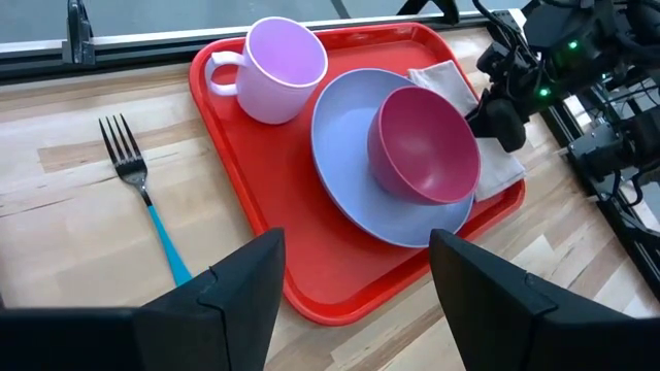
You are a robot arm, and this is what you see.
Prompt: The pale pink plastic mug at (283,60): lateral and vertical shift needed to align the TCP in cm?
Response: Left: 6.8 cm / up: 6.3 cm.

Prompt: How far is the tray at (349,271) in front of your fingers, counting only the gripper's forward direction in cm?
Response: 23.4 cm.

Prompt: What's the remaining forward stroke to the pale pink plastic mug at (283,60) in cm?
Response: 31.7 cm.

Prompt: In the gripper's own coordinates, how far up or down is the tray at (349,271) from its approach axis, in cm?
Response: Down: 16.7 cm.

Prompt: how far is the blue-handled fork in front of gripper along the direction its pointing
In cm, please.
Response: 21.4 cm.

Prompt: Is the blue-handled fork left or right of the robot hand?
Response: Left.

